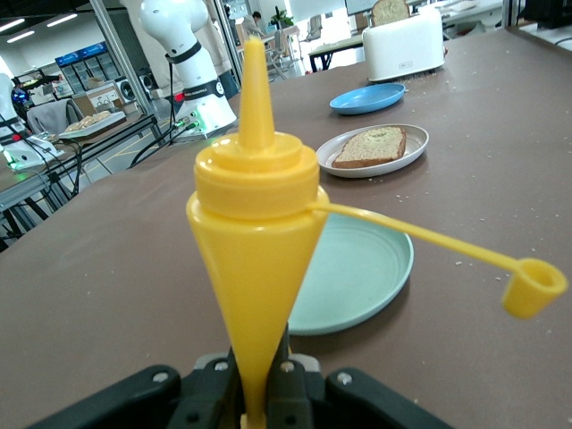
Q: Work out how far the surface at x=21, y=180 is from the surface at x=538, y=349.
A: Around 171.6 centimetres
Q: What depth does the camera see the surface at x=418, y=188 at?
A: Around 49.4 centimetres
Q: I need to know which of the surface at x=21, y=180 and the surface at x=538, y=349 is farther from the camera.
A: The surface at x=21, y=180
